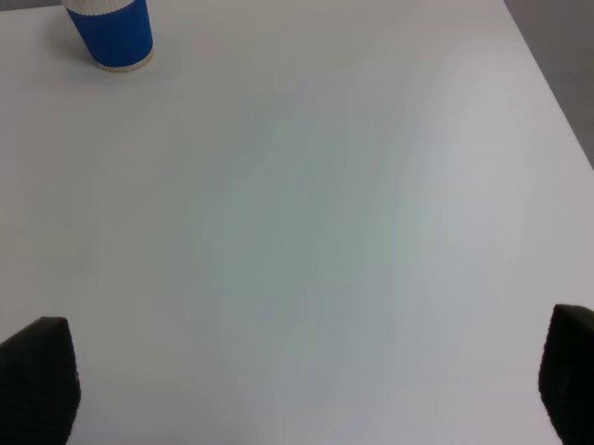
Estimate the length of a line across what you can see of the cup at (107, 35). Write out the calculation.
True size ~ 6.0 cm
Opposite edges: (80, 35), (151, 35)
Size in pixels = 151 - 80 = 71 px
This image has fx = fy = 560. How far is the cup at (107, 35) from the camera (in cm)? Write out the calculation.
Distance from the camera = focal length * true size / size in pixels = 560 * 6.0 / 71 = 47.3 cm
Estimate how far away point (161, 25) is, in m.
0.557
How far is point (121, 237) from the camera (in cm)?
39.5
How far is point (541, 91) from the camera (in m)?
0.472
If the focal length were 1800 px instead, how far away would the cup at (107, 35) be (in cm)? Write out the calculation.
Distance from the camera = focal length * true size / size in pixels = 1800 * 6.0 / 71 = 152.1 cm
